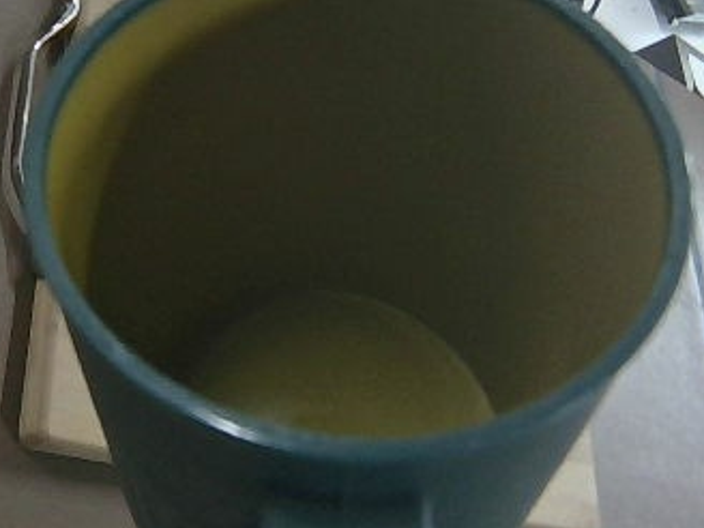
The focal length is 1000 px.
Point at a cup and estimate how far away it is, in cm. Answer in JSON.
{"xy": [400, 350], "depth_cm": 17.7}
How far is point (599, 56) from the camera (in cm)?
12.8
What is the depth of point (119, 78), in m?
0.134
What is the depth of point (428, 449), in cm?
9.1
